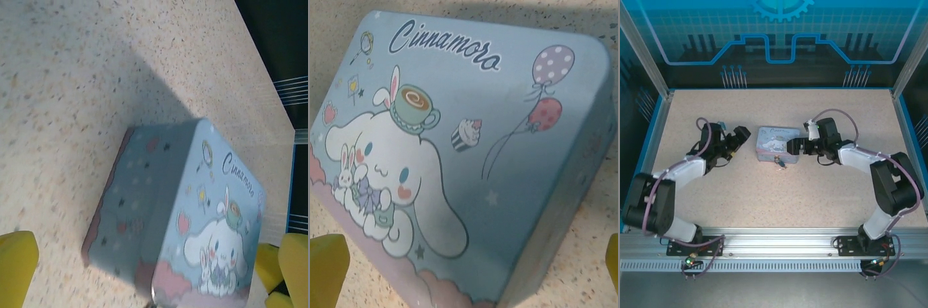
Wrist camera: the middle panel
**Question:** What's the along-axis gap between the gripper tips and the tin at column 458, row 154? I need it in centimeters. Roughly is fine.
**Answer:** 3

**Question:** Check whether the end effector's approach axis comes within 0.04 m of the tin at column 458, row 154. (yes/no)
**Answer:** Yes.

